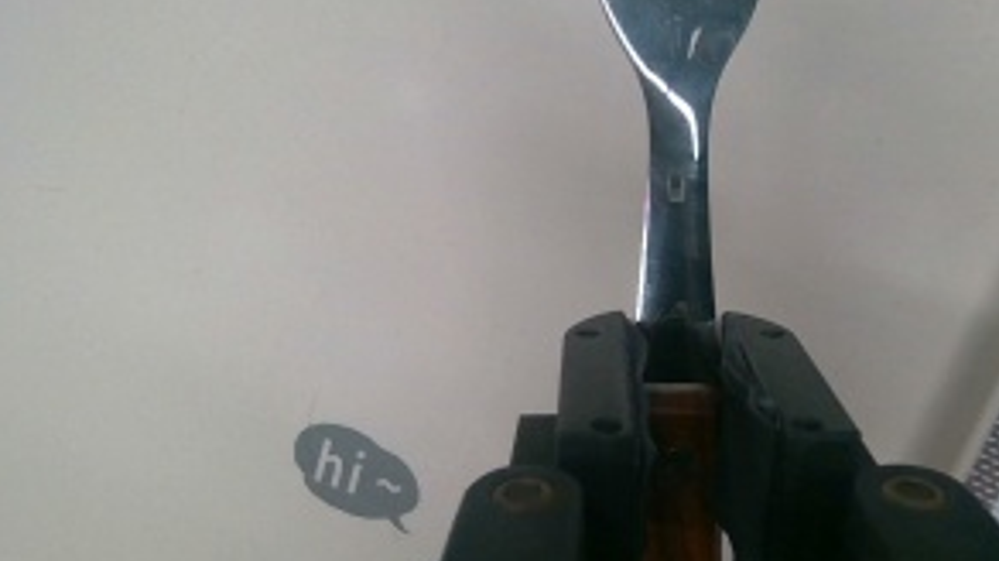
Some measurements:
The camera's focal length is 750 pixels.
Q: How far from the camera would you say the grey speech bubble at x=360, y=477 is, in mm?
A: 171 millimetres
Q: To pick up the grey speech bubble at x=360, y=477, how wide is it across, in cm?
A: 1.8 centimetres
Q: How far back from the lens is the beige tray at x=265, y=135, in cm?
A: 17.6 centimetres
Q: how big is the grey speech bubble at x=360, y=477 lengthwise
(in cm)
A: 3.2 centimetres
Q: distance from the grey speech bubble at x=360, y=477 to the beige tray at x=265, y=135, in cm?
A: 8.4 centimetres
